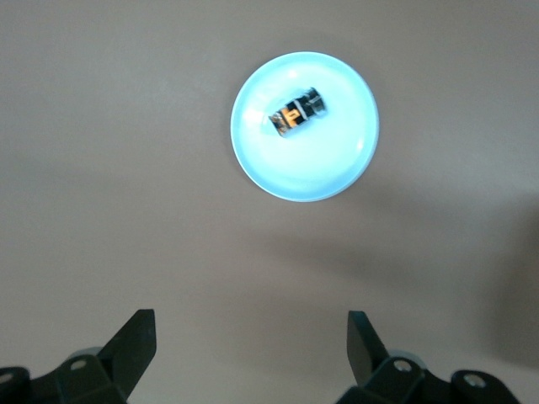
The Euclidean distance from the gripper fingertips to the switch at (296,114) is 29.2 cm.
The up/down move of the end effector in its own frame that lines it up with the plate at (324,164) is 9.3 cm up.
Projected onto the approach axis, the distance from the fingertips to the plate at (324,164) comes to 28.1 cm.
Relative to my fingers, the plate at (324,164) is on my right.
